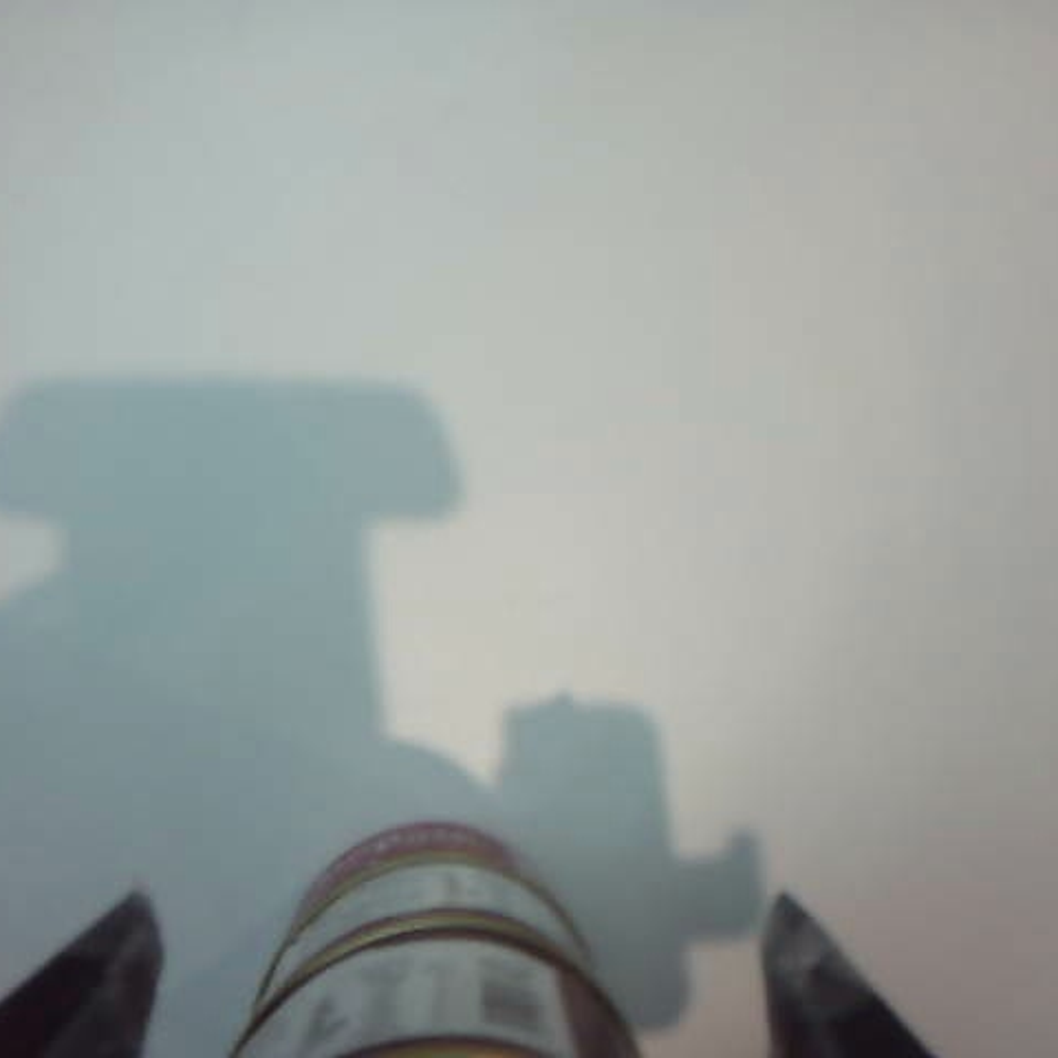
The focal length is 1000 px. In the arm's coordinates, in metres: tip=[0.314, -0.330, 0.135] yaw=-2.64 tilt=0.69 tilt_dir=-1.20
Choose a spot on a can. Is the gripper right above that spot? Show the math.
Can: at (428, 946)
Going straight down, the gripper lands at: (449, 846)
Gap right in the picture: about -0.003 m
Gap up in the picture: about -0.007 m
Picture right, in the arm's axes = (cos(yaw), sin(yaw)) = (cos(-2.64), sin(-2.64)) = (-0.877, -0.481)
Picture up, in the arm's axes = (-sin(yaw), cos(yaw)) = (0.481, -0.877)
Move = gap right * picture right + gap up * picture up = -0.003 * (-0.877, -0.481) + (-0.007) * (0.481, -0.877) = (-0.001, 0.008) m
New position = tip + move = (0.314, -0.330) + (-0.001, 0.008) = (0.313, -0.322) m
Length of the move = sqrt((-0.001)^2 + 0.008^2) = 0.008 m
Lined up (within 0.02 m)? 0.008 < 0.02, so yes
